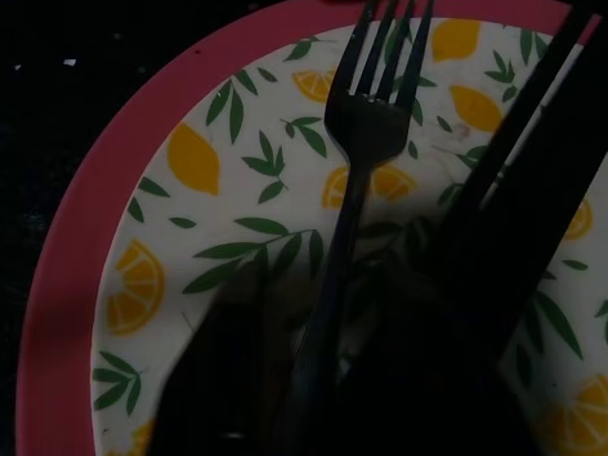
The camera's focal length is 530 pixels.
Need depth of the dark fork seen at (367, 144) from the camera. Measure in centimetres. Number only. 13.9
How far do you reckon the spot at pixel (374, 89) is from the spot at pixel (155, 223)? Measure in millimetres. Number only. 73
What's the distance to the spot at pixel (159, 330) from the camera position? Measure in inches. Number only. 4.4
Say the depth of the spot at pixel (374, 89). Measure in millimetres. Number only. 150
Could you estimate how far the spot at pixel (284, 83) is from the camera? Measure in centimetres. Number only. 14.7
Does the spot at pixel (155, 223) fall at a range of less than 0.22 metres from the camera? Yes
